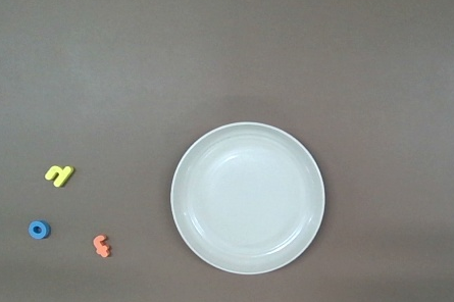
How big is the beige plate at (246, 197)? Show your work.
Actual size ≈ 20.0 cm
Edges: (170, 197), (325, 197)
Size in pixels = 325 - 170 = 155 px
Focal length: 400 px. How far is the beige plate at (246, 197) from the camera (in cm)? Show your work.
Depth = focal length × actual size / size in pixels = 400 × 20.0 / 155 = 51.6 cm
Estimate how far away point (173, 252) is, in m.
0.55
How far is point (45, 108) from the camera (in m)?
0.52
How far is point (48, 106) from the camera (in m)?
0.52
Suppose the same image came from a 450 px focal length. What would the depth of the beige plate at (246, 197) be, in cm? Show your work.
Depth = focal length × actual size / size in pixels = 450 × 20.0 / 155 = 58.1 cm
